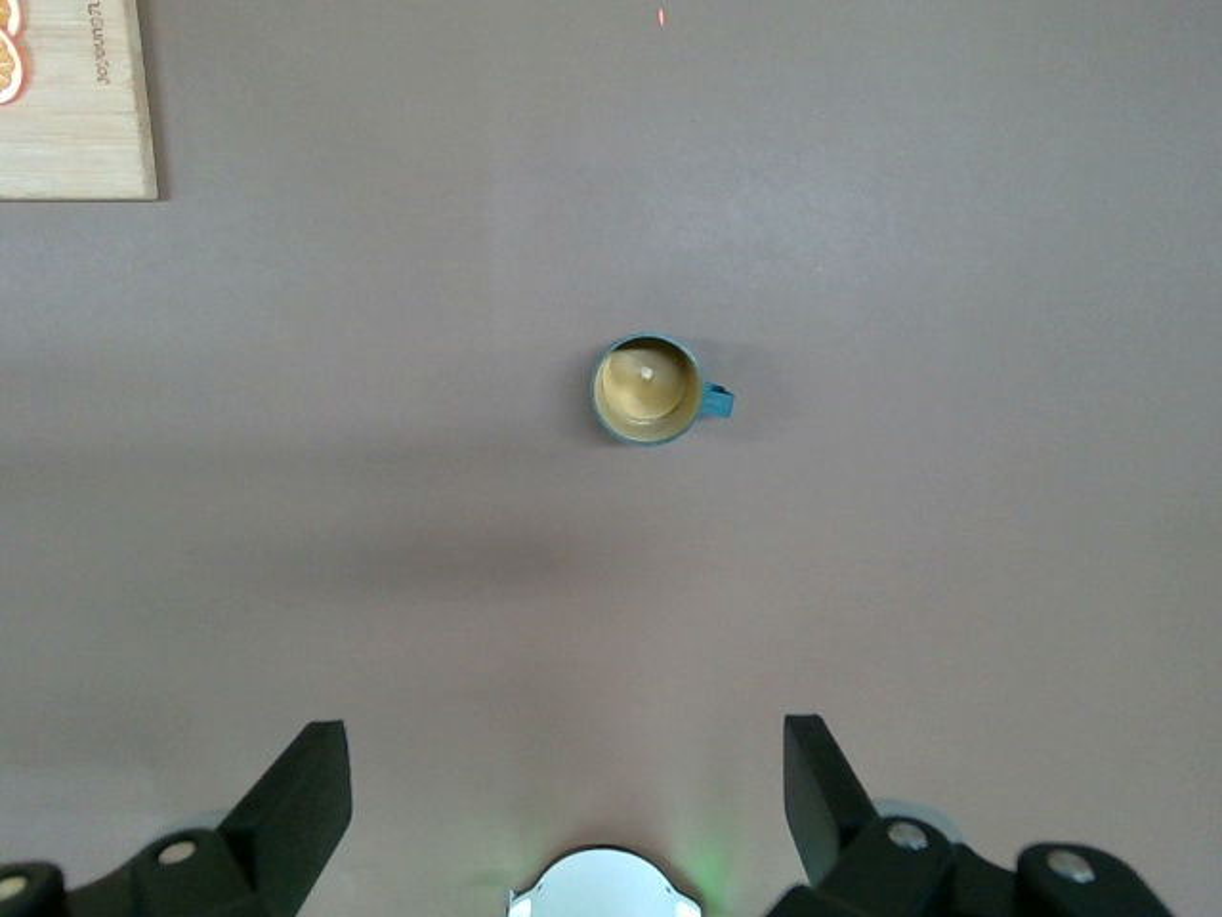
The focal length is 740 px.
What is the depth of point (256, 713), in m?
0.704
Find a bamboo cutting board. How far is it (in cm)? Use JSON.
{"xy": [73, 100], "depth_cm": 58.0}
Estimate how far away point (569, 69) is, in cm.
57.8
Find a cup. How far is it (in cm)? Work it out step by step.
Pixel: (652, 390)
Opposite edges: (597, 411), (700, 367)
Size in pixels = √((700 - 597)² + (411 - 367)²) = 112 px
Real size ≈ 9.2 cm
Depth = focal length × real size / size in pixels = 740 × 9.2 / 112 = 60.8 cm
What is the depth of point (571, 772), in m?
0.706
